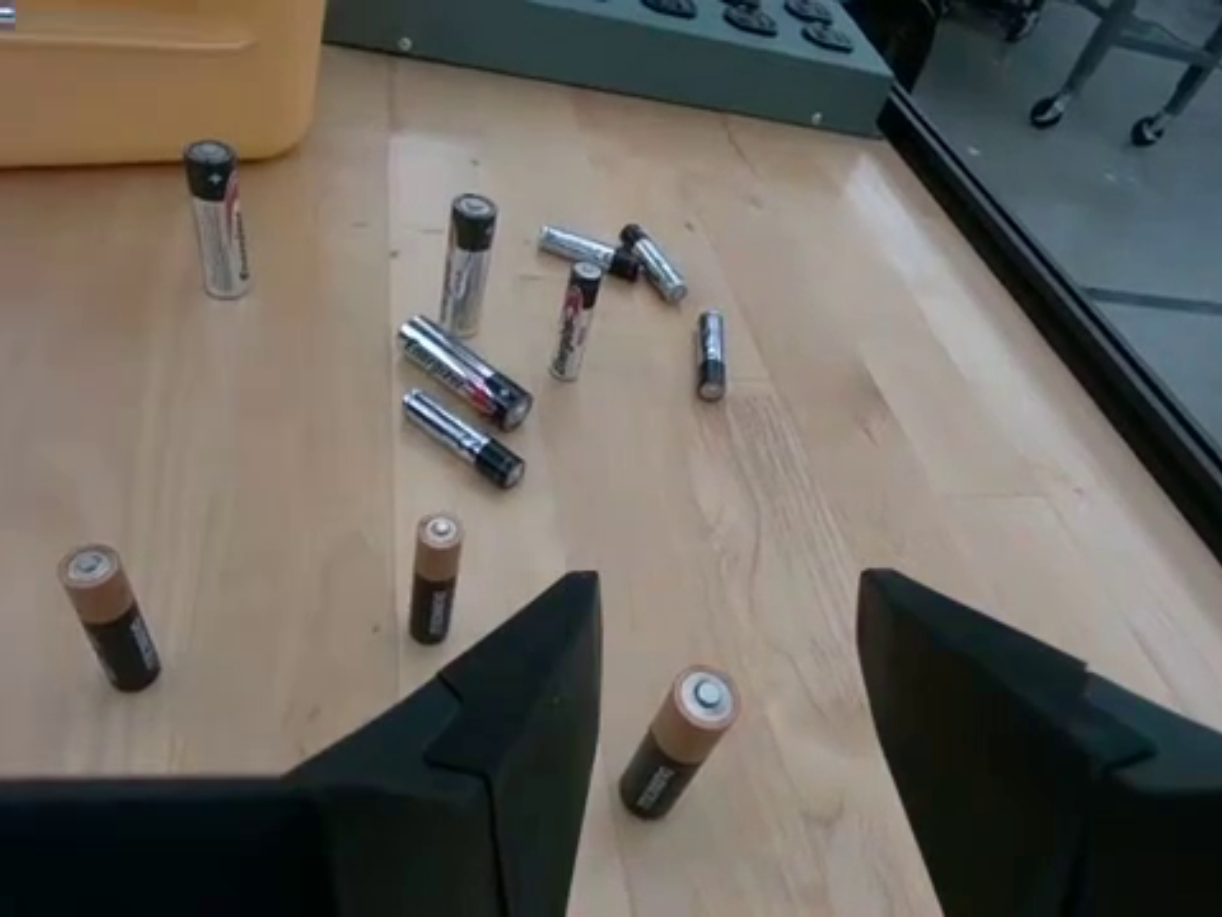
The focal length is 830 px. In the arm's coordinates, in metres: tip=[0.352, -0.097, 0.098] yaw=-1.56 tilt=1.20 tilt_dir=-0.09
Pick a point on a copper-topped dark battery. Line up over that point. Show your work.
Copper-topped dark battery: at (95, 582)
Going straight down, the gripper lands at: (581, 891)
Offset right in the image ≈ -0.103 m
Offset up in the image ≈ 0.030 m
Image right, in the arm's axes = (cos(yaw), sin(yaw)) = (cos(-1.56), sin(-1.56)) = (0.011, -1.000)
Image up, in the arm's axes = (-sin(yaw), cos(yaw)) = (1.000, 0.011)
Move = offset right × image right + offset up × image up = -0.103 × (0.011, -1.000) + 0.030 × (1.000, 0.011) = (0.029, 0.103) m
Target = tip + move = (0.352, -0.097) + (0.029, 0.103) = (0.381, 0.006) m
Distance to move = √(0.029² + 0.103²) = 0.107 m
Lined up already (within 0.02 m)? 0.107 ≥ 0.02, so no
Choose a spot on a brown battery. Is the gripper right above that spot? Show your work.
Brown battery: at (439, 533)
Going straight down, the gripper lands at: (581, 891)
Offset right in the image ≈ -0.043 m
Offset up in the image ≈ 0.055 m
Image right, in the arm's axes = (cos(yaw), sin(yaw)) = (cos(-1.56), sin(-1.56)) = (0.011, -1.000)
Image up, in the arm's axes = (-sin(yaw), cos(yaw)) = (1.000, 0.011)
Move = offset right × image right + offset up × image up = -0.043 × (0.011, -1.000) + 0.055 × (1.000, 0.011) = (0.055, 0.044) m
Target = tip + move = (0.352, -0.097) + (0.055, 0.044) = (0.407, -0.053) m
Distance to move = √(0.055² + 0.044²) = 0.070 m
Lined up (within 0.02 m)? 0.070 ≥ 0.02, so no
